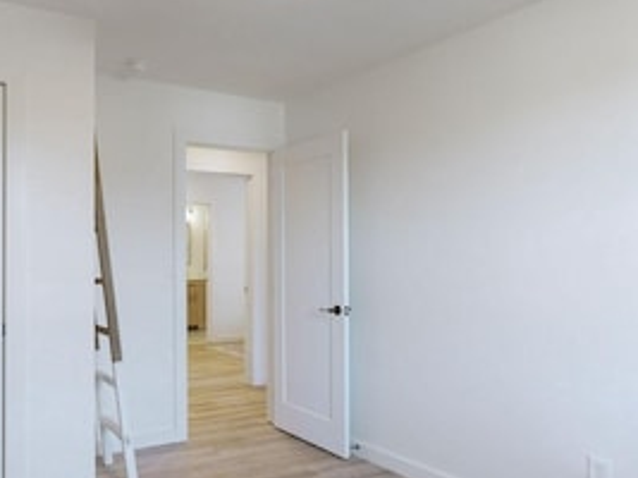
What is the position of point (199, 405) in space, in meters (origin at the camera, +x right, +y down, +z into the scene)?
(-1.05, 1.42, 4.74)

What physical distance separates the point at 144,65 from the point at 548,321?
8.40ft

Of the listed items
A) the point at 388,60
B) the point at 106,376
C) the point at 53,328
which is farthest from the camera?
the point at 388,60

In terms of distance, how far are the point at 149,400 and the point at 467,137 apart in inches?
97.7

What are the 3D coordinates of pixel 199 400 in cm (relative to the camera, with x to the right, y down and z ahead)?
(-109, 142, 489)

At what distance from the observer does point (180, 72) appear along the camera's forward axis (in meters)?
3.59

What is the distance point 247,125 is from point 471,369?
2.24 metres

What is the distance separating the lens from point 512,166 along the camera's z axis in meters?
3.10

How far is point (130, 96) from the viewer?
3.62 m

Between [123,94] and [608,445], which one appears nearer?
[608,445]

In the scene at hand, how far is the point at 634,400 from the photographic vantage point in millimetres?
2705

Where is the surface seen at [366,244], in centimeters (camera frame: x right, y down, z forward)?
(24, 4, 379)

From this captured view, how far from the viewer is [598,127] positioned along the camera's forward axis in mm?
2820

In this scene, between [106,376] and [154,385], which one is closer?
[106,376]

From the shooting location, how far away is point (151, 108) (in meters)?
3.73

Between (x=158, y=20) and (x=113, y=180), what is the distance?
1.18m

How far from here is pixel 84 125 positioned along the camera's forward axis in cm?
265

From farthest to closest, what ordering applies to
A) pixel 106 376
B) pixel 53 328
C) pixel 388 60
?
pixel 388 60 > pixel 106 376 > pixel 53 328

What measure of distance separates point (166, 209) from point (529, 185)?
212cm

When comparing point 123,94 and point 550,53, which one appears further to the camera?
point 123,94

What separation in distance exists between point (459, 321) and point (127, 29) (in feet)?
7.60

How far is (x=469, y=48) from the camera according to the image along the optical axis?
328cm

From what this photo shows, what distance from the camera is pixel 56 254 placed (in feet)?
8.36
